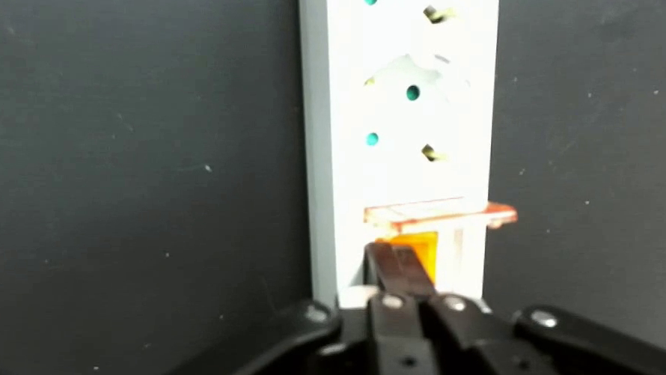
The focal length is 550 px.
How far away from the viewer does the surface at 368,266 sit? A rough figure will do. Around 16 centimetres.
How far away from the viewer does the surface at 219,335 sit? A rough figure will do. Around 20 centimetres.
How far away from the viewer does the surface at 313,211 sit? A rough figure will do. Around 19 centimetres.
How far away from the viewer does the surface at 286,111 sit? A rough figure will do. Around 19 centimetres.
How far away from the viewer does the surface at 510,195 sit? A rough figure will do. Around 22 centimetres.
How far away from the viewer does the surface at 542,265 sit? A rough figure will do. Around 23 centimetres.
